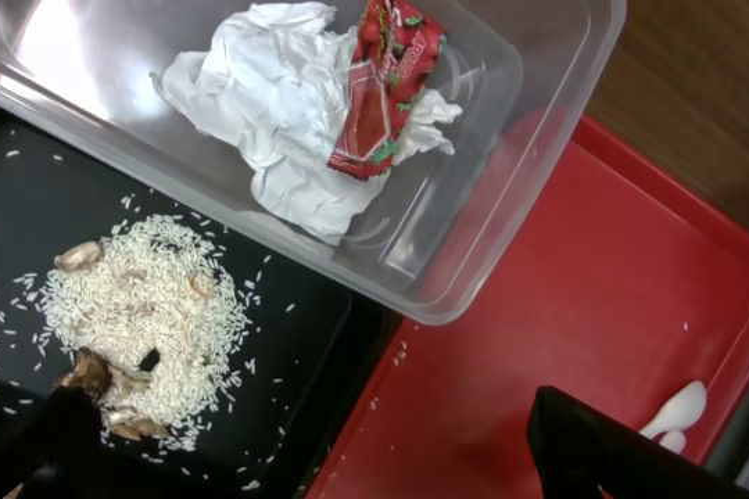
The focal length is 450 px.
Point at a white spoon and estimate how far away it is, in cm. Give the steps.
Pixel: (678, 415)
Edge pixels: (659, 433), (705, 387)
Size in pixels = √((705 - 659)² + (433 - 387)²) = 65 px
True size ≈ 5.4 cm
Distance from the camera = focal length × true size / size in pixels = 450 × 5.4 / 65 = 37.4 cm
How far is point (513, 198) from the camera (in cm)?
21.4
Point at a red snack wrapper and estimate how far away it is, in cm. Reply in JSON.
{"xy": [401, 43], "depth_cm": 27.0}
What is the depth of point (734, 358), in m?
0.377
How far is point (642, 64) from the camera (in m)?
0.329
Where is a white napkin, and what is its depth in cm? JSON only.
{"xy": [260, 94], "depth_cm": 25.9}
